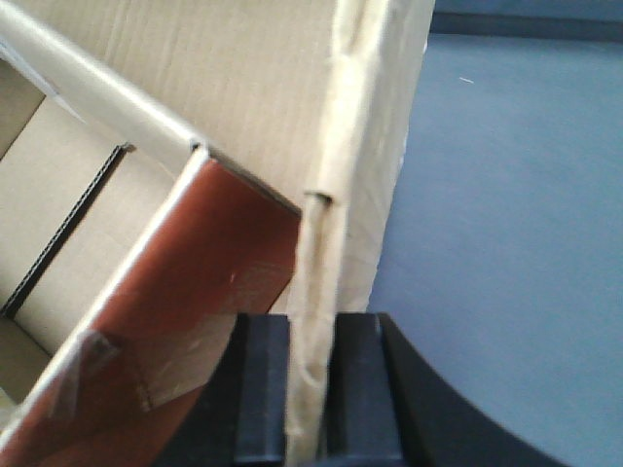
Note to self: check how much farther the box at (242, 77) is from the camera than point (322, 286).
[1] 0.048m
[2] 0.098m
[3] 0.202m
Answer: 3
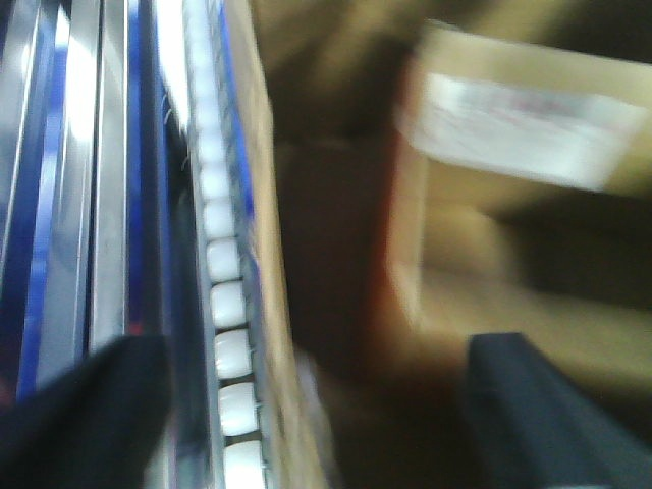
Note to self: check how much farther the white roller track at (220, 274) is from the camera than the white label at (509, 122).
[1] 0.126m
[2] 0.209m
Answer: 1
